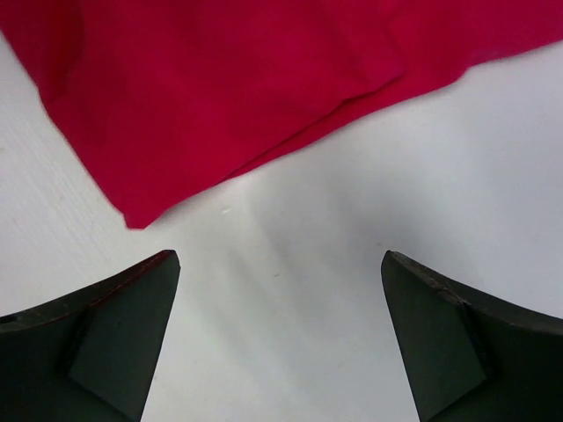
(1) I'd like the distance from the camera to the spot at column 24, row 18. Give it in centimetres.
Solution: Approximately 19.4 cm
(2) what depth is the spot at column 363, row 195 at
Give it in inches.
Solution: Approximately 8.1 in
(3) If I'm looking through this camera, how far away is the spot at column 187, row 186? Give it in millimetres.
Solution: Approximately 206 mm
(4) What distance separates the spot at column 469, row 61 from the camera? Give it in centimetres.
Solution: Approximately 17.5 cm
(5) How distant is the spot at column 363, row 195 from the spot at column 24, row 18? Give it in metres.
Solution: Approximately 0.219 m
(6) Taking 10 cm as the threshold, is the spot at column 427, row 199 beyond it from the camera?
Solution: Yep
